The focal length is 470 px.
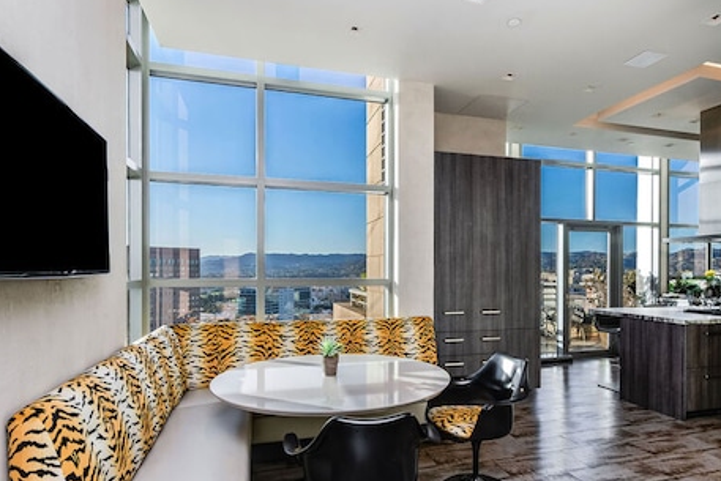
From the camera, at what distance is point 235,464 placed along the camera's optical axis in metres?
2.25

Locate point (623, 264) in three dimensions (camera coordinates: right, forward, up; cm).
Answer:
(428, 732, -39)

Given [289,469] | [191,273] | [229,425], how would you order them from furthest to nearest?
[191,273] > [289,469] > [229,425]

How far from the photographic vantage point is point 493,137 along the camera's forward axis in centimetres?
583

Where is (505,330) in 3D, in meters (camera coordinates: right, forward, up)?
(1.58, 4.95, -0.98)

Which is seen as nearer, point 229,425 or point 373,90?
point 229,425

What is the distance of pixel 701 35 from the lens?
351 centimetres

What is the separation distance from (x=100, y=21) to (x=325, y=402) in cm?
229

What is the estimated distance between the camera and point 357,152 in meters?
4.90

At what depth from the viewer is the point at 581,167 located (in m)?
7.24

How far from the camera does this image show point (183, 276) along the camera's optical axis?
4375 millimetres

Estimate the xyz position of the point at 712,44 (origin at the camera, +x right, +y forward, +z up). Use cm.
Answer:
(281, 364, 156)

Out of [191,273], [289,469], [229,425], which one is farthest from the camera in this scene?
[191,273]

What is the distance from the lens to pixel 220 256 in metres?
4.48

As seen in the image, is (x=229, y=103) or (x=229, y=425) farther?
(x=229, y=103)

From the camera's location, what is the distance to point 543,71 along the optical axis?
435cm

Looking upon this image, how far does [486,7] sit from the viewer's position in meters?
3.29

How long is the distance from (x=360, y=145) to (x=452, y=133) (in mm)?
1414

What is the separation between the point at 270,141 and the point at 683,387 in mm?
4567

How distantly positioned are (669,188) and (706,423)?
4886mm

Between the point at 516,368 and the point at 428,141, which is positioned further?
the point at 428,141

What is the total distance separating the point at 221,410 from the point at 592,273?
20.5ft

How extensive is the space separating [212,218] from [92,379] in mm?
2640
